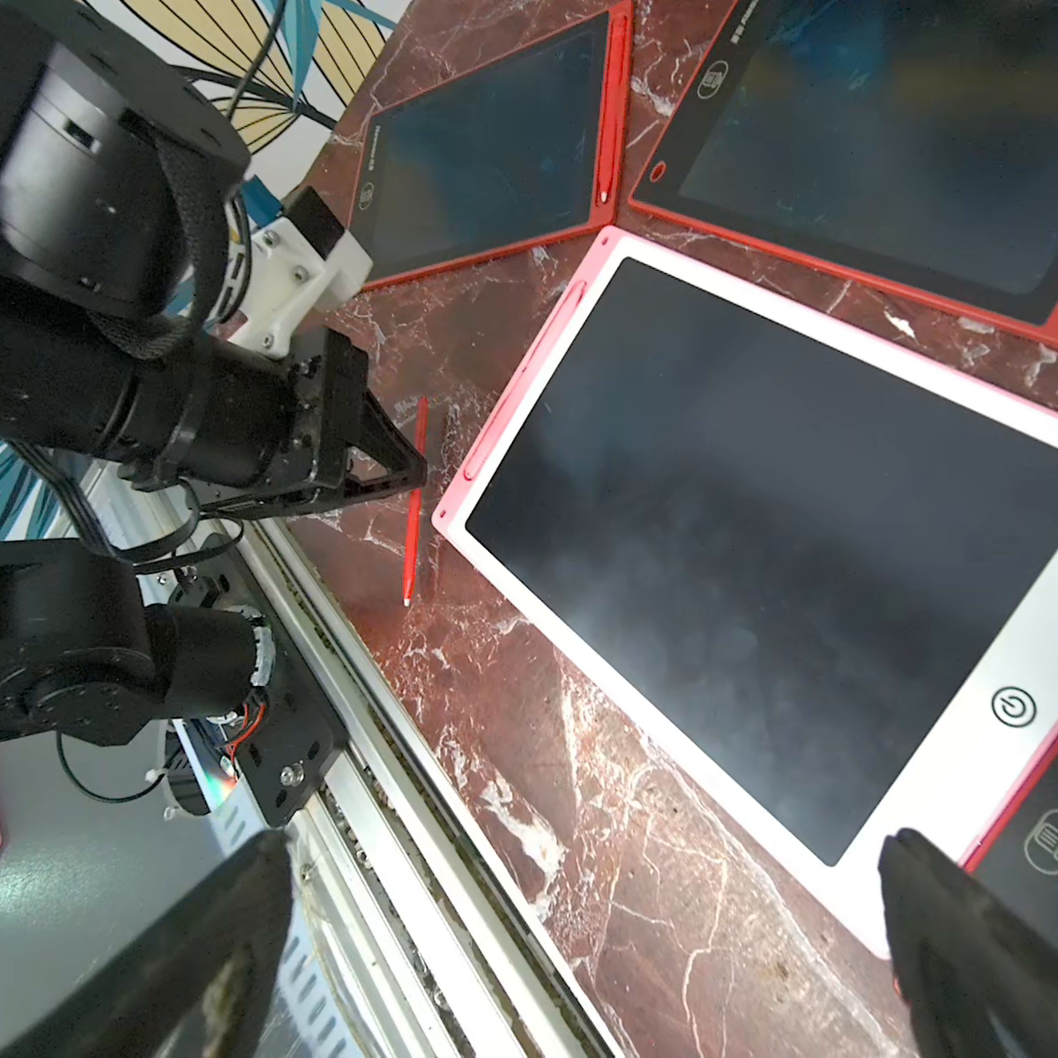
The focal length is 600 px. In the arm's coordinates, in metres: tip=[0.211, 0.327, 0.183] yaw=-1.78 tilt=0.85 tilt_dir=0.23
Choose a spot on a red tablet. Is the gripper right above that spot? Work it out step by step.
Red tablet: at (963, 156)
Spot straight below the gripper: (766, 771)
Offset right in the image ≈ 0.101 m
Offset up in the image ≈ 0.234 m
Image right, in the arm's axes = (cos(yaw), sin(yaw)) = (cos(-1.78), sin(-1.78)) = (-0.208, -0.978)
Image up, in the arm's axes = (-sin(yaw), cos(yaw)) = (0.978, -0.208)
Move = offset right × image right + offset up × image up = 0.101 × (-0.208, -0.978) + 0.234 × (0.978, -0.208) = (0.208, -0.147) m
Goal = tip + move = (0.211, 0.327) + (0.208, -0.147) = (0.419, 0.180) m
Distance to move = √(0.208² + (-0.147)²) = 0.255 m
Lined up (within 0.02 m)? 0.255 ≥ 0.02, so no
